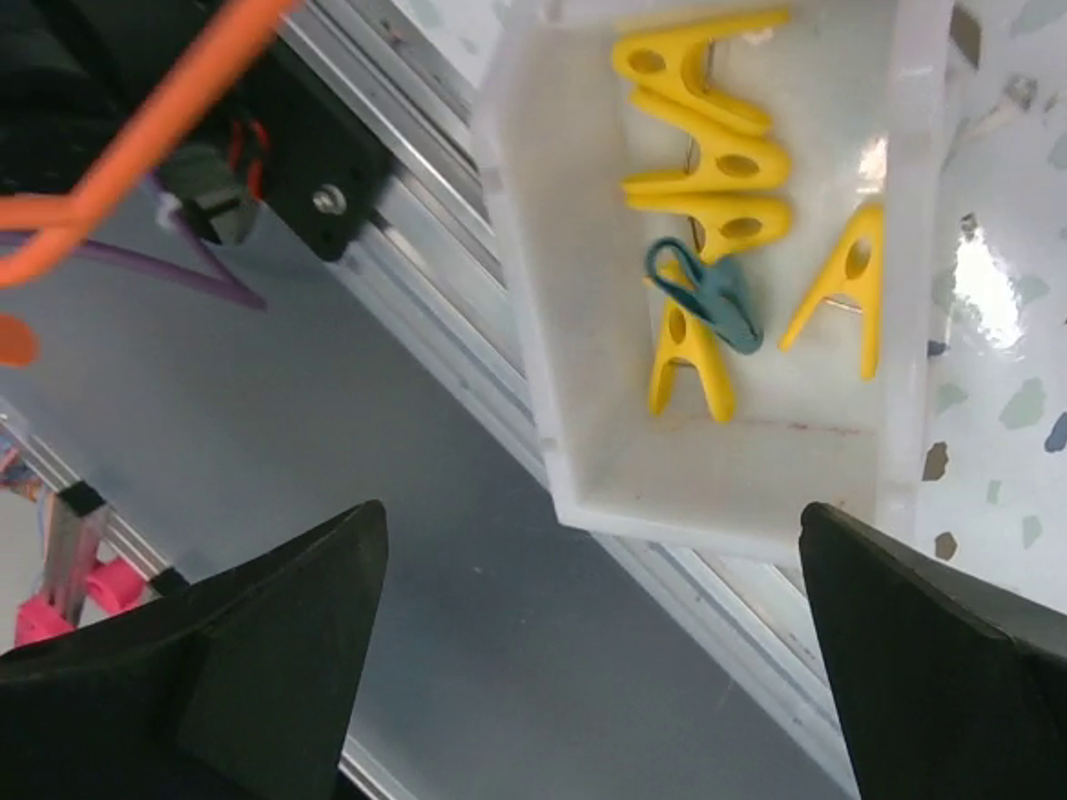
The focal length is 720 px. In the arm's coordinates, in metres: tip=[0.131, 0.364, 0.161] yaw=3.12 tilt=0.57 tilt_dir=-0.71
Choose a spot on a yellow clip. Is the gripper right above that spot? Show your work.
Yellow clip: pixel (852, 270)
Spot straight below the gripper: (776, 297)
Gap right in the picture: about 0.027 m
Gap up in the picture: about 0.018 m
Picture right, in the arm's axes = (cos(yaw), sin(yaw)) = (cos(3.12), sin(3.12)) = (-1.000, 0.022)
Picture up, in the arm's axes = (-sin(yaw), cos(yaw)) = (-0.022, -1.000)
Move = gap right * picture right + gap up * picture up = 0.027 * (-1.000, 0.022) + 0.018 * (-0.022, -1.000) = (-0.027, -0.017) m
Target = tip + move = (0.131, 0.364) + (-0.027, -0.017) = (0.104, 0.347) m
Distance to move = sqrt((-0.027)^2 + (-0.017)^2) = 0.032 m
Lined up (within 0.02 m)? 0.032 >= 0.02, so no
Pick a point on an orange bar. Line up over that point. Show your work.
Orange bar: pixel (241, 30)
Spot straight below the gripper: (776, 297)
Gap right in the picture: about -0.062 m
Gap up in the picture: about 0.089 m
Picture right, in the arm's axes = (cos(yaw), sin(yaw)) = (cos(3.12), sin(3.12)) = (-1.000, 0.022)
Picture up, in the arm's axes = (-sin(yaw), cos(yaw)) = (-0.022, -1.000)
Move = gap right * picture right + gap up * picture up = -0.062 * (-1.000, 0.022) + 0.089 * (-0.022, -1.000) = (0.060, -0.090) m
Target = tip + move = (0.131, 0.364) + (0.060, -0.090) = (0.191, 0.274) m
Distance to move = sqrt(0.060^2 + (-0.090)^2) = 0.108 m
Lined up to begin with (within 0.02 m)? 0.108 >= 0.02, so no
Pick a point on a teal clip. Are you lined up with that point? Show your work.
Teal clip: pixel (719, 297)
Spot straight below the gripper: (776, 297)
Gap right in the picture: about -0.017 m
Gap up in the picture: about 0.002 m
Picture right, in the arm's axes = (cos(yaw), sin(yaw)) = (cos(3.12), sin(3.12)) = (-1.000, 0.022)
Picture up, in the arm's axes = (-sin(yaw), cos(yaw)) = (-0.022, -1.000)
Move = gap right * picture right + gap up * picture up = -0.017 * (-1.000, 0.022) + 0.002 * (-0.022, -1.000) = (0.017, -0.002) m
Target = tip + move = (0.131, 0.364) + (0.017, -0.002) = (0.148, 0.362) m
Distance to move = sqrt(0.017^2 + (-0.002)^2) = 0.017 m
Lined up (within 0.02 m)? 0.017 < 0.02, so yes
